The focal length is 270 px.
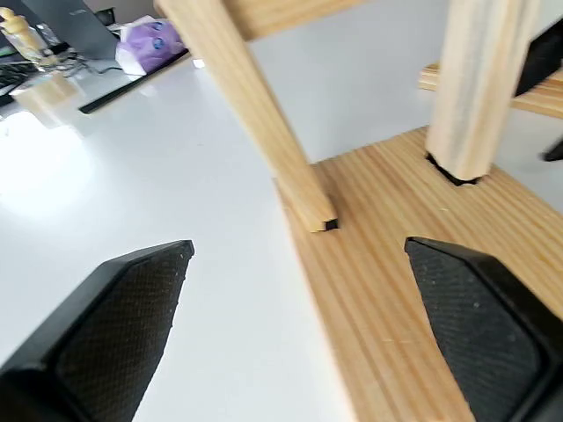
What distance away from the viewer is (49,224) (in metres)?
0.277

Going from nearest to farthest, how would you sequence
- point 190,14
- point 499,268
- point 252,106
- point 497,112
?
point 499,268 → point 190,14 → point 252,106 → point 497,112

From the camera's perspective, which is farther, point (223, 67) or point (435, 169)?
point (435, 169)

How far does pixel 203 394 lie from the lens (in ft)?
0.443

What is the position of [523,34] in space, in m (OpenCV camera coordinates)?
(0.098, -0.082, 0.109)

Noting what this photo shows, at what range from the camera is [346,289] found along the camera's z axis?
134 millimetres

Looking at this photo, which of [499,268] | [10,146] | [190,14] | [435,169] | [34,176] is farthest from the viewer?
[10,146]

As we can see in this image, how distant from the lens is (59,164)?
37.2cm

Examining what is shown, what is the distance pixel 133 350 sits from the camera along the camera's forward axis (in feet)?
0.211

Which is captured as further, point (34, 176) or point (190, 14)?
point (34, 176)

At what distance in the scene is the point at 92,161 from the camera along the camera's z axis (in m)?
0.354

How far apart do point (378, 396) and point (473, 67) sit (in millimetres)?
150

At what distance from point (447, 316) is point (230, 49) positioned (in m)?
0.110

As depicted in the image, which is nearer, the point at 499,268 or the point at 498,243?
the point at 499,268

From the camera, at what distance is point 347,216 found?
0.164 metres

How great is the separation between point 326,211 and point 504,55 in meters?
0.105

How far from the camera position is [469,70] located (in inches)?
4.95

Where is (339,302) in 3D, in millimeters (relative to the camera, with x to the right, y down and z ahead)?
(24, 36, 130)

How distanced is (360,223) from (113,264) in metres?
0.126

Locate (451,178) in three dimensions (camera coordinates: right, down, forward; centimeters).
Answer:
(9.9, -3.0, 16.4)

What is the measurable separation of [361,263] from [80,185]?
0.345 m

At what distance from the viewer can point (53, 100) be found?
0.579 metres

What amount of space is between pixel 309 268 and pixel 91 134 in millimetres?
456
